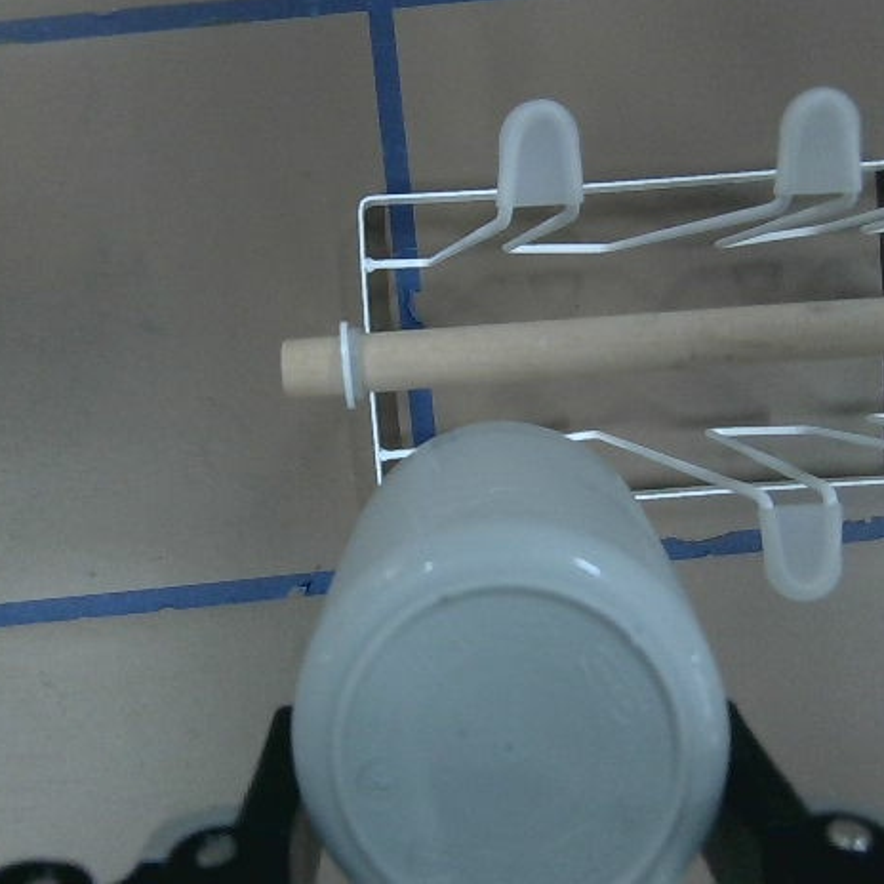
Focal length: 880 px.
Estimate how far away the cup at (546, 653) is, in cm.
12.8
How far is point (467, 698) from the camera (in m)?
0.12
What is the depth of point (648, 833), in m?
0.13
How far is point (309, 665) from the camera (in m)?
0.13
